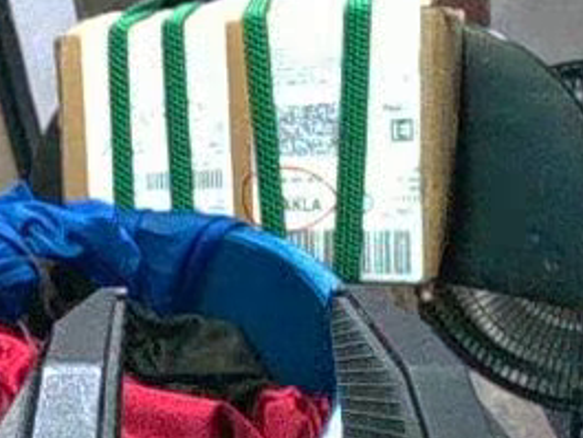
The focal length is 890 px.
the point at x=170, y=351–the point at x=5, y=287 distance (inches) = 4.0
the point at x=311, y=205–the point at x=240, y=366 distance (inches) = 4.1
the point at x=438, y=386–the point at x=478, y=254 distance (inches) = 20.2
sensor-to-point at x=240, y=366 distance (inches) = 19.7
